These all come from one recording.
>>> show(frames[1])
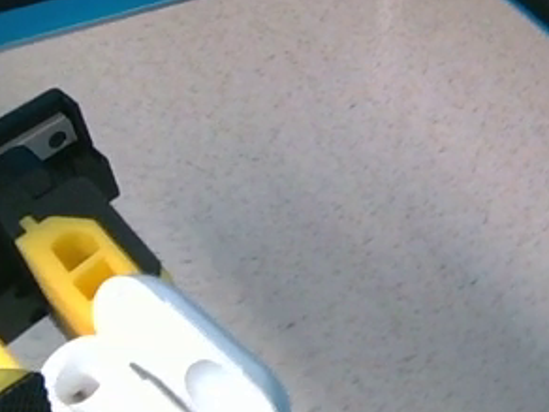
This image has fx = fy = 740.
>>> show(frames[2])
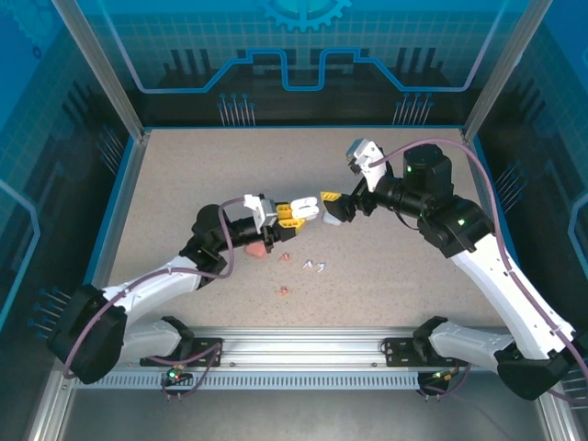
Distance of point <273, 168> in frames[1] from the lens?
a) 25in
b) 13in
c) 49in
a) 25in
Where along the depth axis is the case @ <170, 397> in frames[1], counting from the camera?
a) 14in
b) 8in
b) 8in
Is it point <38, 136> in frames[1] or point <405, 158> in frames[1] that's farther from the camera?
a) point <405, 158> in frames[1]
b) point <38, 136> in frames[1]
a) point <405, 158> in frames[1]
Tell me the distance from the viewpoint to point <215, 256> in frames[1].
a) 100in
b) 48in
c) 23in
c) 23in
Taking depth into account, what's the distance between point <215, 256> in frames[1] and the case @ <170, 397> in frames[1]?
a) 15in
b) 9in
a) 15in
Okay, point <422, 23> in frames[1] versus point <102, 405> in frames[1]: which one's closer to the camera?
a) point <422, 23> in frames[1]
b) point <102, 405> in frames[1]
b) point <102, 405> in frames[1]
